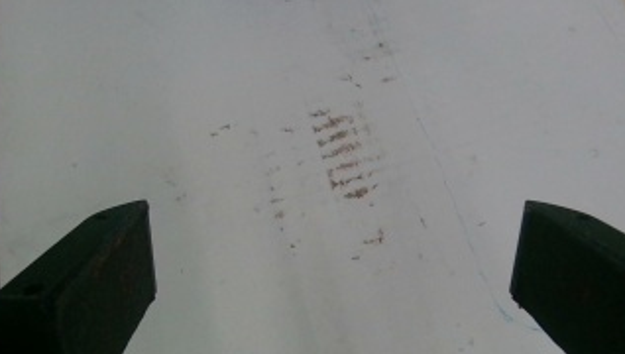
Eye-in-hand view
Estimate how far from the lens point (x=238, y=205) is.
28.7 centimetres.
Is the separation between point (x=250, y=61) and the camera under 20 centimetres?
Nope.
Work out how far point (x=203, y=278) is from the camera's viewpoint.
26.7 centimetres.
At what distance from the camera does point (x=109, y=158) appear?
29.5 centimetres.
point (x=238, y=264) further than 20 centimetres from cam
Yep.
